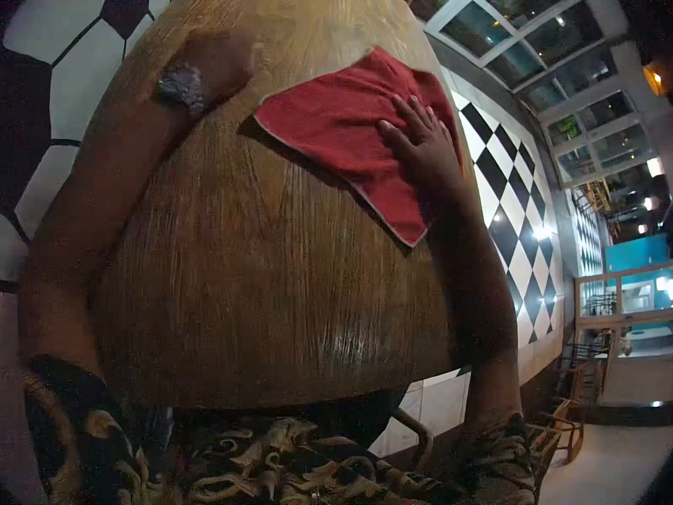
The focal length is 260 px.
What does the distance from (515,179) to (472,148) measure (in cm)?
63.4

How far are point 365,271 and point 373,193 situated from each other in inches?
3.96

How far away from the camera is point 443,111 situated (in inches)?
15.58

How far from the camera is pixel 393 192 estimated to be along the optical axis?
33.6 cm

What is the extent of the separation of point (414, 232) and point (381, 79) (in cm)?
27.6

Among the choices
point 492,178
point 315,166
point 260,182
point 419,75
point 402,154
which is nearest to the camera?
point 260,182

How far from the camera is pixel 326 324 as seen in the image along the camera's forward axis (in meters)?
0.277

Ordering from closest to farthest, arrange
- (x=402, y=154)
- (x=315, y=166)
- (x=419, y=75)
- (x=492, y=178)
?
(x=315, y=166), (x=402, y=154), (x=419, y=75), (x=492, y=178)

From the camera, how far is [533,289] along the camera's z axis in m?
1.764

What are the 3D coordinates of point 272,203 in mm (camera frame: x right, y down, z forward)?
(-70, -54, 274)

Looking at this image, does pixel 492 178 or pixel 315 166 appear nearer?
pixel 315 166

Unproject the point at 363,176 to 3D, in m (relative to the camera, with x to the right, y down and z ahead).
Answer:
(0.035, -0.098, 0.323)

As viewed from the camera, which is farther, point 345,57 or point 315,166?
point 345,57

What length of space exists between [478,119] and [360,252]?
229.0 centimetres

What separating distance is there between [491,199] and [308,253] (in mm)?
1825

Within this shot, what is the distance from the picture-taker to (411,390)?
1.180 m

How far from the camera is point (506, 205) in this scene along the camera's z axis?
5.755ft

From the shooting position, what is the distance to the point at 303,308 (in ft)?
0.886

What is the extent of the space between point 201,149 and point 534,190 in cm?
295.5

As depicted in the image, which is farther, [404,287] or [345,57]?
[345,57]

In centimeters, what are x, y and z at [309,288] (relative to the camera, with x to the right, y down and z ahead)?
(-2.9, 3.9, 27.6)

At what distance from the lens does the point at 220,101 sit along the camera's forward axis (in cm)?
26.4

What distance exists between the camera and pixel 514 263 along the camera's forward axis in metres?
1.649
